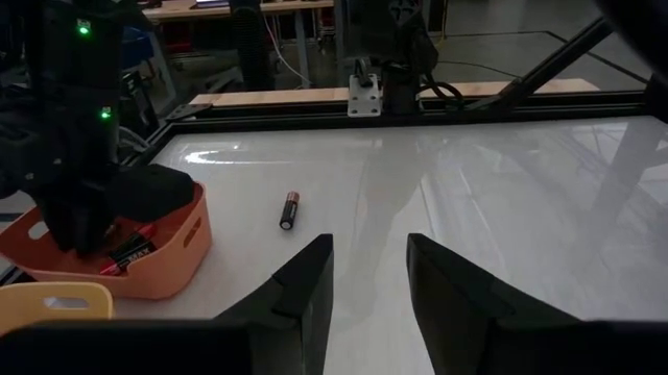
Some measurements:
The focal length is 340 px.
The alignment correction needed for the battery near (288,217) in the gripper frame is 5.9 centimeters to the left and 8.5 centimeters down.
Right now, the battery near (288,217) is 23.8 centimeters from the gripper tips.
